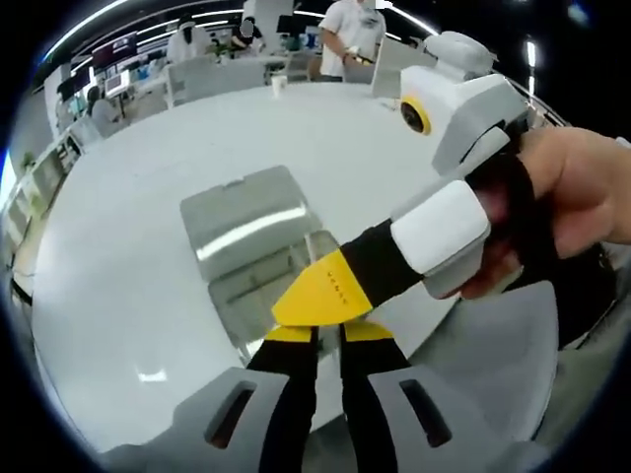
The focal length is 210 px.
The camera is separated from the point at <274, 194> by 286 millimeters.
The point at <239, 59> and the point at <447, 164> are 3046 millimeters apart.
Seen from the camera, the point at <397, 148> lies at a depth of 563 millimeters.
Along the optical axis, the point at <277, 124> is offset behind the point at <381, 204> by 176 millimeters.
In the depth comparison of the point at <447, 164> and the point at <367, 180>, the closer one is the point at <447, 164>.
